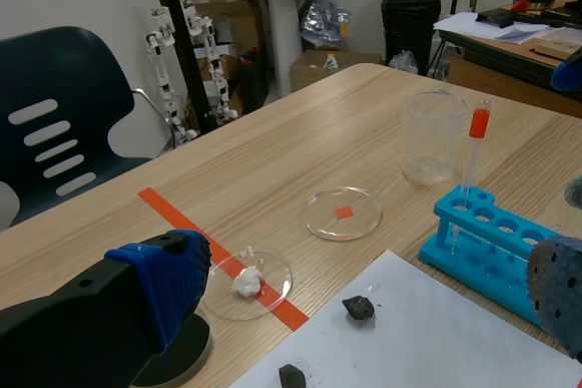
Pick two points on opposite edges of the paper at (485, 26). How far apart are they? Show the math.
Physical size ≈ 21.3 cm
Edges: (444, 19), (533, 35)
Size in pixels = √((533 − 444)² + (35 − 19)²) = 90 px
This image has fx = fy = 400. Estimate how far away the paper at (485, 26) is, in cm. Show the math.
Distance from the camera = focal length × physical size ÷ size in pixels = 400 × 21.3 ÷ 90 = 94.7 cm
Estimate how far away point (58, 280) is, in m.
0.417
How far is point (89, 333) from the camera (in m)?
0.072
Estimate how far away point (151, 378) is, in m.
0.323
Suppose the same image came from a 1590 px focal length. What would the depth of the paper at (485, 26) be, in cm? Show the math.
Distance from the camera = focal length × physical size ÷ size in pixels = 1590 × 21.3 ÷ 90 = 376.3 cm
